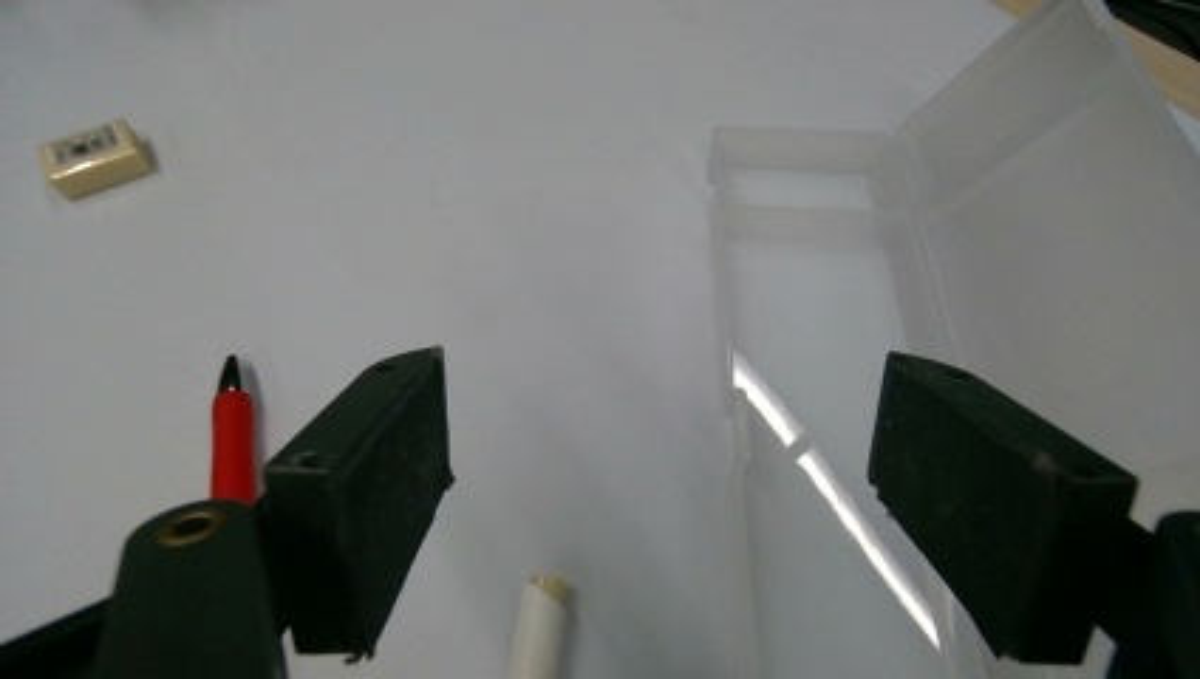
1. I'd like the distance from the camera to the small beige eraser at x=97, y=157.
A. 131.0 cm
B. 42.6 cm
C. 24.3 cm
D. 74.7 cm
C
2. Width of the small beige eraser at x=97, y=157 please.
A. 2.4 cm
B. 22.0 cm
C. 10.6 cm
D. 5.1 cm
A
3. Looking at this photo, what's the depth of the red pen?
A. 19.3 cm
B. 12.1 cm
A
